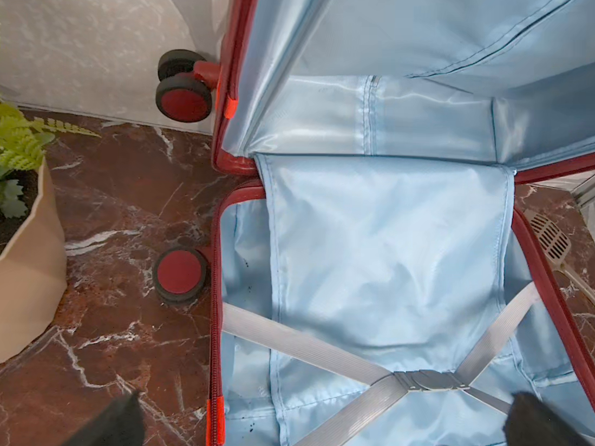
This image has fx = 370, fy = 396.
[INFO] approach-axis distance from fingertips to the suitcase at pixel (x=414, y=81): 321 millimetres
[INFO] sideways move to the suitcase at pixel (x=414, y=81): right by 92 millimetres
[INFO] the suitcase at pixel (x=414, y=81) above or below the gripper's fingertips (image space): above
